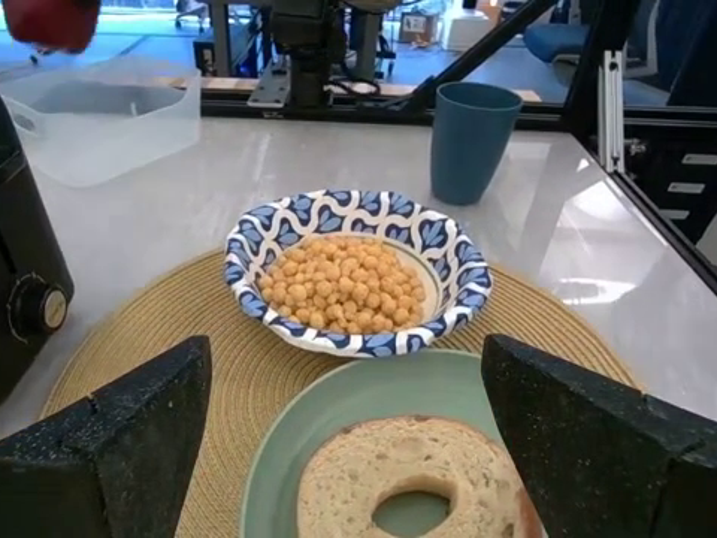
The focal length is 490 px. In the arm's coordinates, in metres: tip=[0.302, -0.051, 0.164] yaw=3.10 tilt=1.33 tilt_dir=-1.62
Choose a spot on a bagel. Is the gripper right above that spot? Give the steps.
Bagel: at (411, 471)
Spot straight below the gripper: below the picture
Offset right in the picture: about 0.046 m
Offset up in the picture: about 0.062 m
Picture right, in the arm's axes = (cos(yaw), sin(yaw)) = (cos(3.10), sin(3.10)) = (-0.999, 0.042)
Picture up, in the arm's axes = (-sin(yaw), cos(yaw)) = (-0.042, -0.999)
Move = offset right * picture right + offset up * picture up = 0.046 * (-0.999, 0.042) + 0.062 * (-0.042, -0.999) = (-0.049, -0.060) m
Target = tip + move = (0.302, -0.051) + (-0.049, -0.060) = (0.253, -0.111) m
Distance to move = sqrt((-0.049)^2 + (-0.060)^2) = 0.077 m
Lined up (within 0.02 m)? 0.077 >= 0.02, so no
